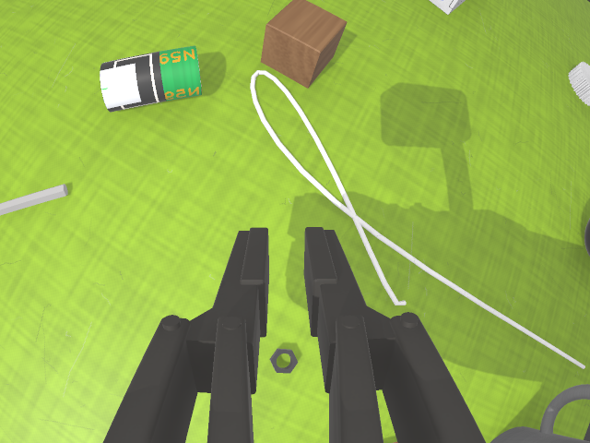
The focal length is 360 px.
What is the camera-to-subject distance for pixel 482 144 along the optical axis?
0.26 m

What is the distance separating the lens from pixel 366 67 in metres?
0.25

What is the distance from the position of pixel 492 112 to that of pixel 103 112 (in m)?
0.30

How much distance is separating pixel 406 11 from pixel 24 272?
36.8 cm

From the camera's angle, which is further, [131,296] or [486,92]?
[486,92]

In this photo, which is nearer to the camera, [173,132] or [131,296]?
[131,296]

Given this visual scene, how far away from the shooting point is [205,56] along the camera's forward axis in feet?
0.76

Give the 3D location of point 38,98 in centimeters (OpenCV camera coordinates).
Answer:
(-18.4, -9.0, 20.2)

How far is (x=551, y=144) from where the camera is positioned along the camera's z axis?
0.907ft

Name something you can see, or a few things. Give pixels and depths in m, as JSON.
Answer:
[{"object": "battery", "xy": [150, 78], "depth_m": 0.188}, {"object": "nut", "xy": [289, 366], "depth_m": 0.183}, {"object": "cube", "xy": [301, 41], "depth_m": 0.201}, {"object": "gear", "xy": [586, 84], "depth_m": 0.296}]

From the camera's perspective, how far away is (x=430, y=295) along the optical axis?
8.42 inches

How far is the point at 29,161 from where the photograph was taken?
0.19 m

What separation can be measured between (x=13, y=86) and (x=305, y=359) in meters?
0.28

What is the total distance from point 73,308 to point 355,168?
193mm

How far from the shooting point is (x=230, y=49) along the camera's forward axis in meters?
0.24

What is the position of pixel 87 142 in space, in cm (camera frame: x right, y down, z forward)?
(-13.3, -5.1, 20.1)

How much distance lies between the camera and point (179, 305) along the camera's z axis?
187 millimetres

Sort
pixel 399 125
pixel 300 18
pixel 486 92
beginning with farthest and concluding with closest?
pixel 486 92, pixel 399 125, pixel 300 18
